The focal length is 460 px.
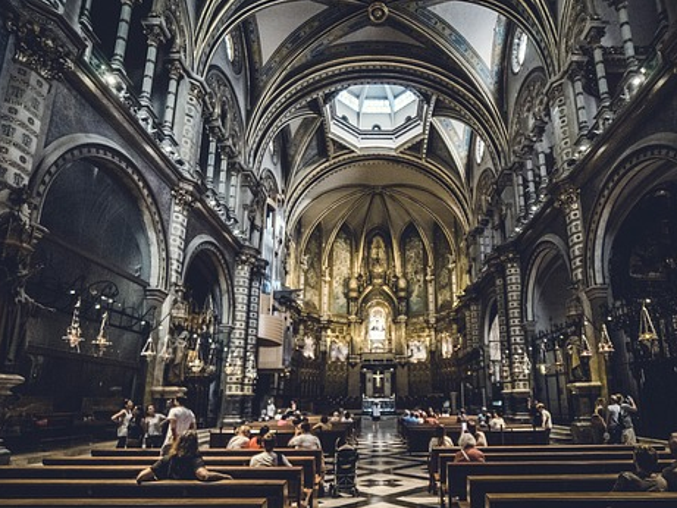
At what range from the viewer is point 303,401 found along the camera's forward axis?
31.6 metres

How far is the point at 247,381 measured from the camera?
760 inches

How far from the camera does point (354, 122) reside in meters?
31.9

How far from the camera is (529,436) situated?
11.4 metres

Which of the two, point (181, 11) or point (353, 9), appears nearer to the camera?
point (181, 11)

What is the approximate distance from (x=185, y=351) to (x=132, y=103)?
22.0 feet

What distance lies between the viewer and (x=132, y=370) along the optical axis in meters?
13.8

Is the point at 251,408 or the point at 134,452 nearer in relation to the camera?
the point at 134,452

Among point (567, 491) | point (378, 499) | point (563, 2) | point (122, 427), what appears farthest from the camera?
point (563, 2)

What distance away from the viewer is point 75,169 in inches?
468

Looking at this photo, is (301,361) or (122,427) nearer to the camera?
(122,427)

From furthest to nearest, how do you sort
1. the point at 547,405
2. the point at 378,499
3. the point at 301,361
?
the point at 301,361 > the point at 547,405 > the point at 378,499

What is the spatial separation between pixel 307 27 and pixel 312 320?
857 inches

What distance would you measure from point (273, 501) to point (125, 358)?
10625 millimetres

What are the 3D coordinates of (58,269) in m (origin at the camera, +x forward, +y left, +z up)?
(11.46, 6.68, -0.38)

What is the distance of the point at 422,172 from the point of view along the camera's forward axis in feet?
103

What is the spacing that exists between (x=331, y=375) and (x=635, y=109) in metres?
30.5

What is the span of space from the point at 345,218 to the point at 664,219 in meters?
28.6

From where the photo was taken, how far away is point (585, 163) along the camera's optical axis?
1186 cm

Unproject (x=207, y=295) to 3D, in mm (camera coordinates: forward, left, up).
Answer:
(18981, 5262, -1719)

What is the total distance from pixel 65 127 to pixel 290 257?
80.8ft

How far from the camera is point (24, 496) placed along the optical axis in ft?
15.1

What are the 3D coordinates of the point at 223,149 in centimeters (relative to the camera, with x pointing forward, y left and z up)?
(1864, 451, 417)
